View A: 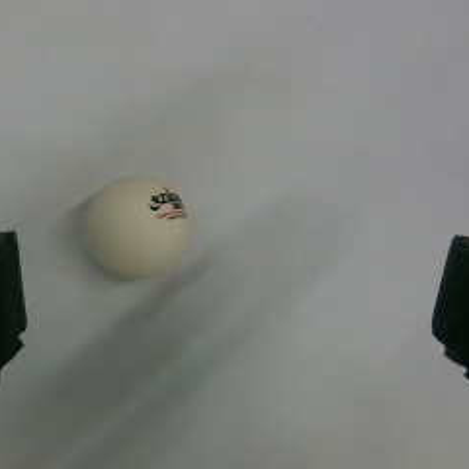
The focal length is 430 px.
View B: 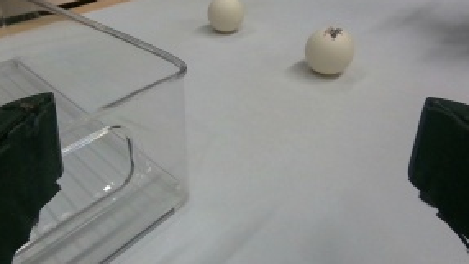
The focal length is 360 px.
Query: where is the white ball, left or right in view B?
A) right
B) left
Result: A
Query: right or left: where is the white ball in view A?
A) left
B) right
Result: A
